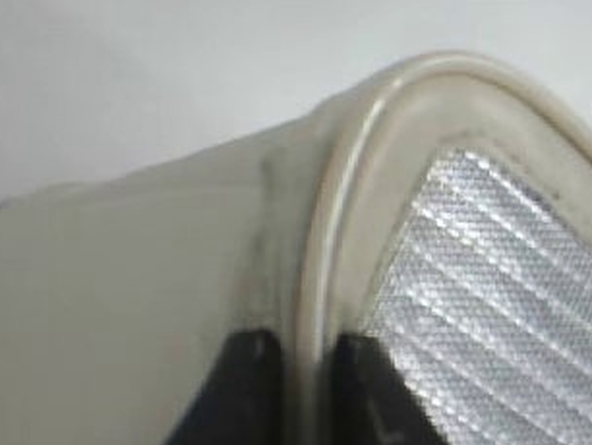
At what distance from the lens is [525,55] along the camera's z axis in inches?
14.86

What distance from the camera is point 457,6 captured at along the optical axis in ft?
1.173

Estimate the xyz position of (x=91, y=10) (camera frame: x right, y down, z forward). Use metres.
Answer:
(-0.058, -0.061, 0.268)

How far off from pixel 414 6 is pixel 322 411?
259mm

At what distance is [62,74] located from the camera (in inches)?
10.27

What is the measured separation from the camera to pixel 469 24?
360 millimetres

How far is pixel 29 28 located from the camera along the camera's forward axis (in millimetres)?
256

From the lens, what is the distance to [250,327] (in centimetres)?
13.0

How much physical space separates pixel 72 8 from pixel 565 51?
8.58 inches

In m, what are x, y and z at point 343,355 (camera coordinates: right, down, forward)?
(0.005, 0.015, 0.110)

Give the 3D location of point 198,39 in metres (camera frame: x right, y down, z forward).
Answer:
(-0.030, -0.056, 0.288)

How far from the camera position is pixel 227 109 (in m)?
0.292

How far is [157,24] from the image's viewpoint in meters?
0.280

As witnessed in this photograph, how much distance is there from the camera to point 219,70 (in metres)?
0.292
